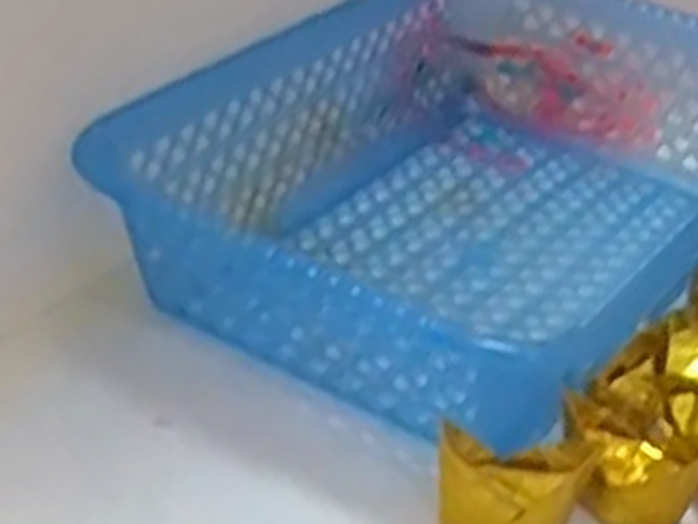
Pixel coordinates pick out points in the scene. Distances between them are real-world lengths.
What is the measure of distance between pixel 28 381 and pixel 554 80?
0.36m

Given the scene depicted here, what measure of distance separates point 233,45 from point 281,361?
15.8 cm

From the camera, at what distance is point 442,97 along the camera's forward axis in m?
0.78

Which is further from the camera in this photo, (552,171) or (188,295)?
(552,171)

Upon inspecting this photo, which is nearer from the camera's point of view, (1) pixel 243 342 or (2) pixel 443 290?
(1) pixel 243 342

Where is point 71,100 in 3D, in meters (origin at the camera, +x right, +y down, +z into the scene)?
(-0.108, -0.063, 0.545)

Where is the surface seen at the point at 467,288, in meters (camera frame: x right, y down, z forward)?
(0.055, 0.012, 0.630)

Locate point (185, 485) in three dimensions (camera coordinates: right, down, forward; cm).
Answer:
(-6.2, 8.4, 51.5)

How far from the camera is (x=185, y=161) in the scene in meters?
0.61

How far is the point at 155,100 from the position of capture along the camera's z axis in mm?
595

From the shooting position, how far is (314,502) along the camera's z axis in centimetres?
51.3

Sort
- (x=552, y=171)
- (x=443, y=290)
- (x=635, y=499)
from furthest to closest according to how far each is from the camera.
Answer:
(x=552, y=171)
(x=443, y=290)
(x=635, y=499)

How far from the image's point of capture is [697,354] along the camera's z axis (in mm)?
576

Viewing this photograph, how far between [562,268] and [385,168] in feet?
0.40

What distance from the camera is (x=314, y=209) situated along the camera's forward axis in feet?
2.24

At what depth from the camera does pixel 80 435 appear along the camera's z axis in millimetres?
532

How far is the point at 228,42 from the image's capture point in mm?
625

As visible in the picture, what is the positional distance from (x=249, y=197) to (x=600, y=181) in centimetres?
19.7

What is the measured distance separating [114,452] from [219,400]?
0.163ft

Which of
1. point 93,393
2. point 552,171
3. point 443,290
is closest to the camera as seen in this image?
point 93,393

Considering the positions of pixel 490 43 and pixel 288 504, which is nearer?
pixel 288 504

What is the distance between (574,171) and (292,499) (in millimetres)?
296

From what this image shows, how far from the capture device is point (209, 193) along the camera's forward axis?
0.63 metres
